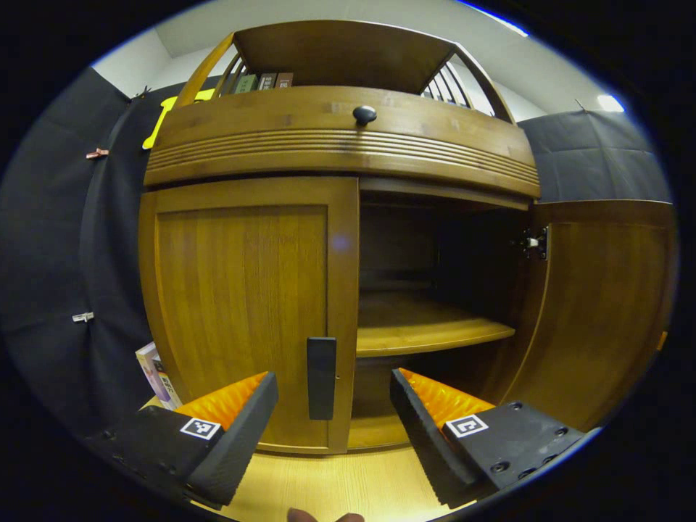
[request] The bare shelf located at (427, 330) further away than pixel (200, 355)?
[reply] yes
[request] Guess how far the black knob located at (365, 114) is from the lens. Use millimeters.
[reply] 217
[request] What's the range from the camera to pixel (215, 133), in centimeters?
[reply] 22
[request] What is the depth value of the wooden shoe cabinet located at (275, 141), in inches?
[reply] 9
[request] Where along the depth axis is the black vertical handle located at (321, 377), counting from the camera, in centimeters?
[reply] 23
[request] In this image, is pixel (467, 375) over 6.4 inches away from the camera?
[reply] yes
